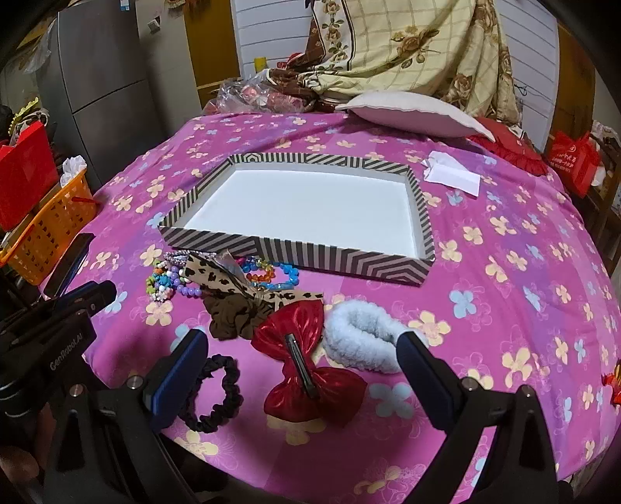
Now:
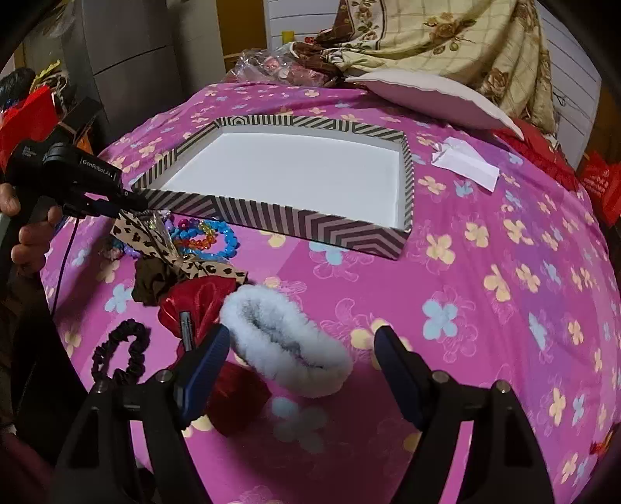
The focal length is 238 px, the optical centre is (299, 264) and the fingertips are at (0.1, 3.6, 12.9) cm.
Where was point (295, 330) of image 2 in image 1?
[389, 326]
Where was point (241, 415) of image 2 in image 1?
[353, 405]
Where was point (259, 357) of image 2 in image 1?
[371, 351]
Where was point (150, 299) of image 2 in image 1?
[233, 332]
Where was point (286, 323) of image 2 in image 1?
[382, 322]
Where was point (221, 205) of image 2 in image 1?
[264, 245]
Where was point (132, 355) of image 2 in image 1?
[228, 388]
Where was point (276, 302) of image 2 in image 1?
[369, 309]
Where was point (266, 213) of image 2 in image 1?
[310, 252]
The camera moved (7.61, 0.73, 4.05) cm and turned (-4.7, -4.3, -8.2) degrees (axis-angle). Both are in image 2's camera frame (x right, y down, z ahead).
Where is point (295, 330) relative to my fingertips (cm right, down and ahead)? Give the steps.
Match in image 1: (389, 326)
Lens distortion: too large to triangulate
Depth by eye ≈ 12.6 cm
Right of the camera = (x − centre x) × depth ÷ focal length = (295 − 299) × 12.6 ÷ 238 = -0.2 cm
Down from the camera = (y − centre y) × depth ÷ focal length = (330 − 264) × 12.6 ÷ 238 = 3.5 cm
Offset = (right, down, depth) − fingertips = (-0.2, 3.5, 12.6) − (0.1, 3.6, 12.9) = (-0.3, -0.1, -0.3) cm
Between the fingers? yes
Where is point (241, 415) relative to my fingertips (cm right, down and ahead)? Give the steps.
Match in image 1: (353, 405)
Lens distortion: too large to triangulate
Depth by eye ≈ 12.7 cm
Right of the camera ≈ -3.7 cm
Down from the camera ≈ 9.7 cm
Offset = (right, down, depth) − fingertips = (-3.7, 9.7, 12.7) − (0.1, 3.6, 12.9) = (-3.8, 6.1, -0.2) cm
Between the fingers? no
